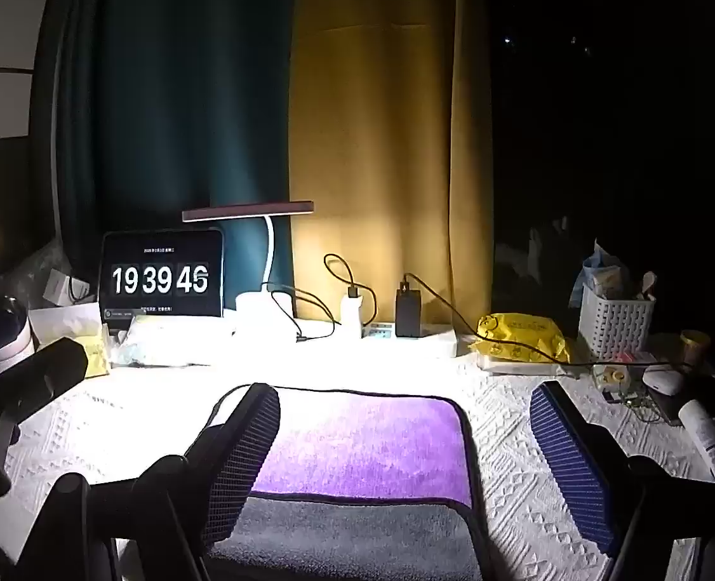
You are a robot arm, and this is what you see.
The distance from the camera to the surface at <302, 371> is 548mm.
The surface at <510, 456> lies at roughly 365mm from the camera.
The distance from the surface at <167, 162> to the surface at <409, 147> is 451mm.
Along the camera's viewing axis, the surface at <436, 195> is 563mm out.
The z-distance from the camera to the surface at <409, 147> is 543mm.
